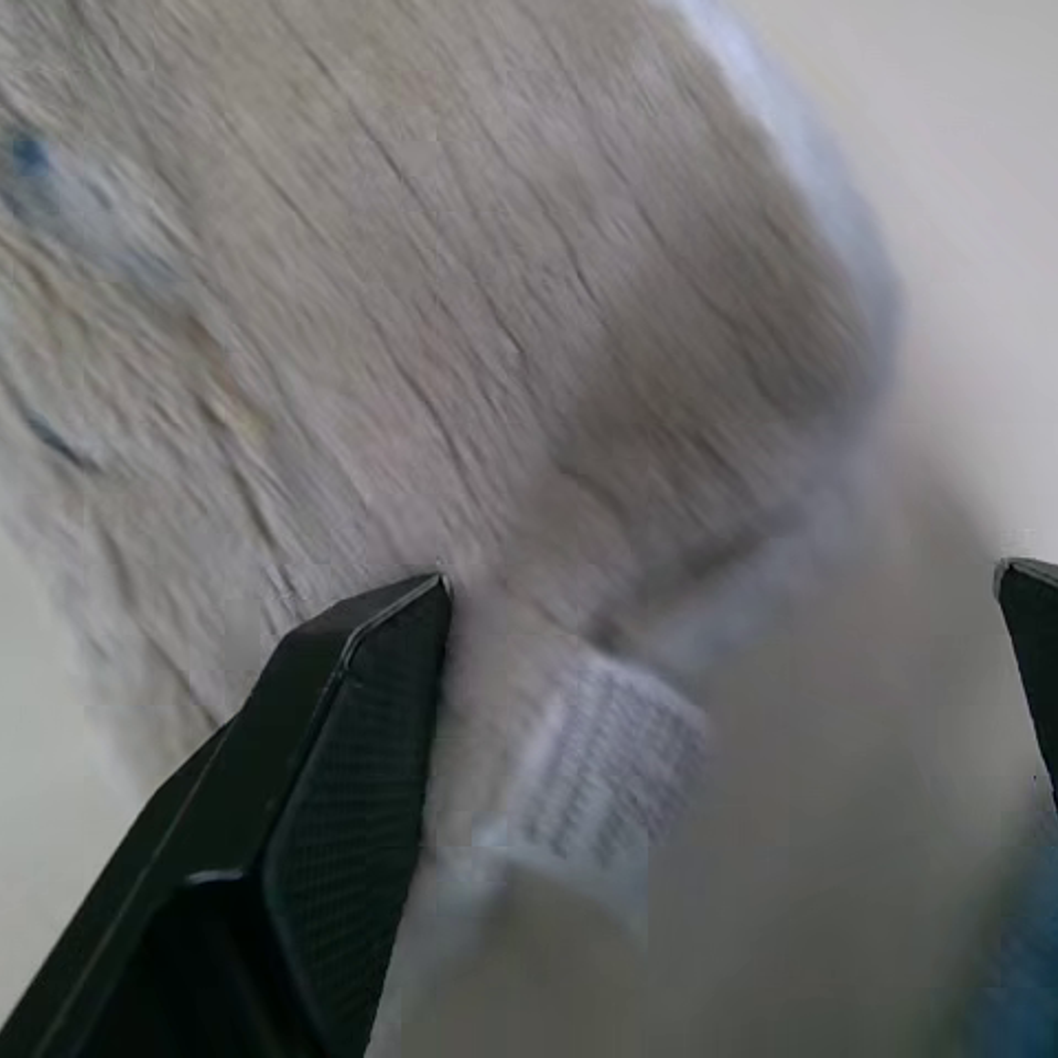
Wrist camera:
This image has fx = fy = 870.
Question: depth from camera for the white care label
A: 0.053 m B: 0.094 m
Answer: B

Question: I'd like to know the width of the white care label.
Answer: 0.018 m.

